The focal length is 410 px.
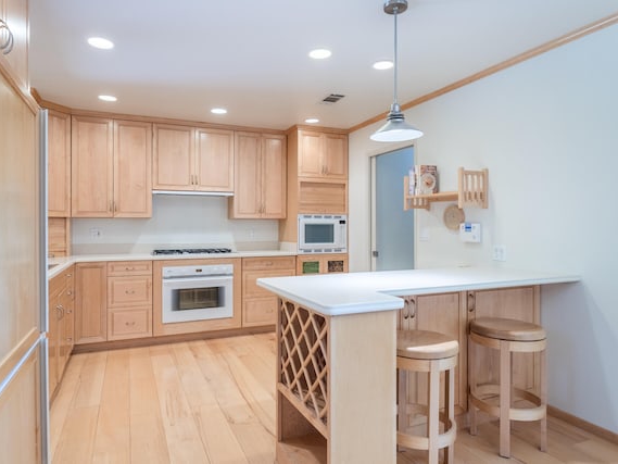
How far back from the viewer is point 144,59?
286 cm

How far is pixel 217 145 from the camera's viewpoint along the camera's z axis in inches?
185

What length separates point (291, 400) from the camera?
2.00 meters

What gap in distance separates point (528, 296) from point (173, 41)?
2.80 metres

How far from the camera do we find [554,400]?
2636mm

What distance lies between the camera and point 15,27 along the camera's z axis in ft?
5.23

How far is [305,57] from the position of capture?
2822 millimetres

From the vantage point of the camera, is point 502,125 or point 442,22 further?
point 502,125

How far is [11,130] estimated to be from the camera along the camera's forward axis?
1.28 meters

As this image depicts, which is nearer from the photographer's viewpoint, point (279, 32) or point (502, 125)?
point (279, 32)

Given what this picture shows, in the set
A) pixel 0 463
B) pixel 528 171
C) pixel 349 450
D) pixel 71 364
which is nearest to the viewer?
pixel 0 463

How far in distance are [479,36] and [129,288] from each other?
3.67 metres

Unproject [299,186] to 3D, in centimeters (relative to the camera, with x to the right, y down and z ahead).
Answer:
(-11, -53, 474)

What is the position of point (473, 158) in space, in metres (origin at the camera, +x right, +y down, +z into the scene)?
(1.26, -0.57, 3.16)

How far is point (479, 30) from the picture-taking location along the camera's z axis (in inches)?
95.9

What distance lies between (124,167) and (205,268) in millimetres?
1362

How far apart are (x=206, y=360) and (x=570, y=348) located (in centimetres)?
284

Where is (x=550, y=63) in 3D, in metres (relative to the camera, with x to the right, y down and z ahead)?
(1.52, -1.06, 2.60)

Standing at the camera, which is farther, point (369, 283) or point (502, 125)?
point (502, 125)

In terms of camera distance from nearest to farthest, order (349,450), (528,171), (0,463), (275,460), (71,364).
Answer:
1. (0,463)
2. (349,450)
3. (275,460)
4. (528,171)
5. (71,364)

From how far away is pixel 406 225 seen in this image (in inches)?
192

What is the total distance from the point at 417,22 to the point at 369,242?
8.80 ft

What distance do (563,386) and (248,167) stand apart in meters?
3.67
